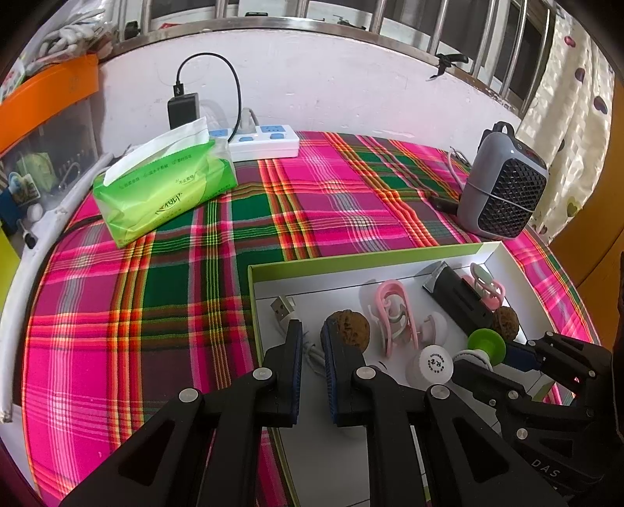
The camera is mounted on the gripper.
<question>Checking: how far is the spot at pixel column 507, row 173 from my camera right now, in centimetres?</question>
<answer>17.7</answer>
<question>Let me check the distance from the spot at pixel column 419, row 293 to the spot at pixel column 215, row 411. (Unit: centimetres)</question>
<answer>16.5</answer>
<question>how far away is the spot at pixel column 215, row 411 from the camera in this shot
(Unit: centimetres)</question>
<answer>6.3</answer>
